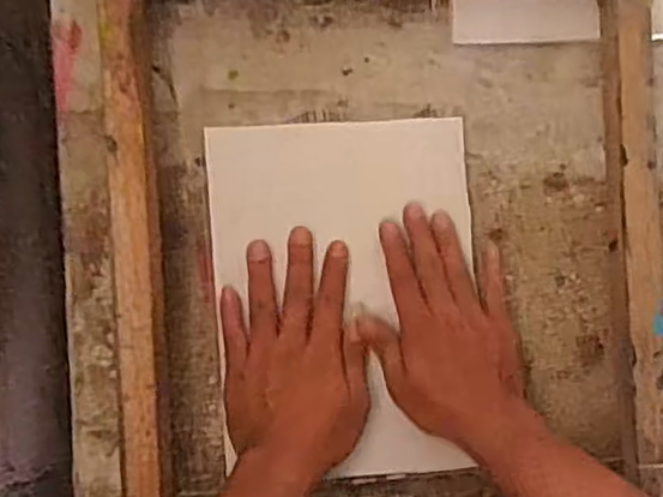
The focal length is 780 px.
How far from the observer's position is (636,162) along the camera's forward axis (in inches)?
22.09

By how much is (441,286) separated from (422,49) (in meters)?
0.188

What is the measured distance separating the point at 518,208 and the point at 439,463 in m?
0.210

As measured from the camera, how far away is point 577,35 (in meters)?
0.613

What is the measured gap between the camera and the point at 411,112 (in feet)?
2.028

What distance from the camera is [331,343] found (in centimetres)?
57.9

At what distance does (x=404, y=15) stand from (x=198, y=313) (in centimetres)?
28.2

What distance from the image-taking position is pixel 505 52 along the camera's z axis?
0.615 metres

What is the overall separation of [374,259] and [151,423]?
19.7cm

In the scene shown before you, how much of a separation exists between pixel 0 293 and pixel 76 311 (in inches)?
17.67

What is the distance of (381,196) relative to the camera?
1.947 feet

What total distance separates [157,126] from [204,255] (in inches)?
4.02

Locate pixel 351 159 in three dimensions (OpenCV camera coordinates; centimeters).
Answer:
(1.8, -6.6, 59.3)

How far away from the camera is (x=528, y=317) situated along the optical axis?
0.602m

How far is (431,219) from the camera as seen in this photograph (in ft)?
1.936

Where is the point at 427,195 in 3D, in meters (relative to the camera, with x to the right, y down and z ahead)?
(0.075, -0.040, 0.592)

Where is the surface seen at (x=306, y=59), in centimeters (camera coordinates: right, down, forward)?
(-1.6, -14.4, 62.4)

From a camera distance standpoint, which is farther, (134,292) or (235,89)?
(235,89)

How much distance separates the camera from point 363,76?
621mm
